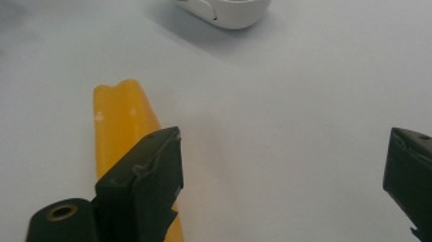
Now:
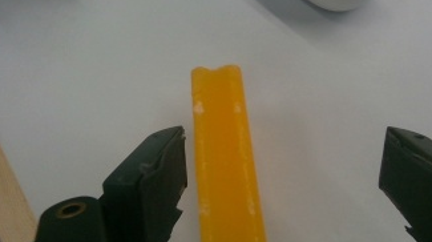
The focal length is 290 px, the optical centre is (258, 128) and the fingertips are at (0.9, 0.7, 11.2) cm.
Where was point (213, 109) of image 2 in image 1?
[111, 116]
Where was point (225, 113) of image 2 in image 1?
[122, 117]
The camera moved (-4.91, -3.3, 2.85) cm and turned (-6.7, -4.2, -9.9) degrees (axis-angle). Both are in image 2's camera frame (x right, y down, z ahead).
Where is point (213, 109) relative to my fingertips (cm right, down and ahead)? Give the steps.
Match in image 1: (111, 116)
Lens distortion: small
With the camera's turn undone = (111, 116) rotated by (6.7, 4.2, 9.9) degrees = (142, 60)
Parallax in x = 142 - 213 = -71 px
Pixels from centre = 142 - 258 = -116 px
Depth = (focal length · move right - pixels from centre · move ahead) / parallax = (290 · (-4.91) - (-116) · 2.85) / (-71) = (-1423.9 - (-330.6)) / (-71) = -1093.3 / (-71) = 15.4 cm
Right of the camera = (x - centre x) · depth / focal length = (213 - 258) · 15.4 / 290 = -2.4 cm
Down from the camera = (y - centre y) · depth / focal length = (109 - 128) · 15.4 / 290 = -1.0 cm
Offset = (right, down, depth) - fingertips = (-2.4, -1.0, 15.4) - (0.9, 0.7, 11.2) = (-3.3, -1.7, 4.2) cm
Would the fingertips close on that exact spot? no
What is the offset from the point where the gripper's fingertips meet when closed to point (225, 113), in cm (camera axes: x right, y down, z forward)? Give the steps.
Match in image 1: (122, 117)
Lens distortion: small
With the camera's turn undone = (122, 117) rotated by (6.7, 4.2, 9.9) degrees = (152, 63)
Parallax in x = 152 - 225 = -73 px
Pixels from centre = 152 - 258 = -106 px
Depth = (focal length · move right - pixels from centre · move ahead) / parallax = (290 · (-4.91) - (-106) · 2.85) / (-73) = (-1423.9 - (-302.1)) / (-73) = -1121.8 / (-73) = 15.4 cm
Right of the camera = (x - centre x) · depth / focal length = (225 - 258) · 15.4 / 290 = -1.8 cm
Down from the camera = (y - centre y) · depth / focal length = (113 - 128) · 15.4 / 290 = -0.8 cm
Offset = (right, down, depth) - fingertips = (-1.8, -0.8, 15.4) - (0.9, 0.7, 11.2) = (-2.7, -1.5, 4.2) cm
Would the fingertips close on that exact spot? no
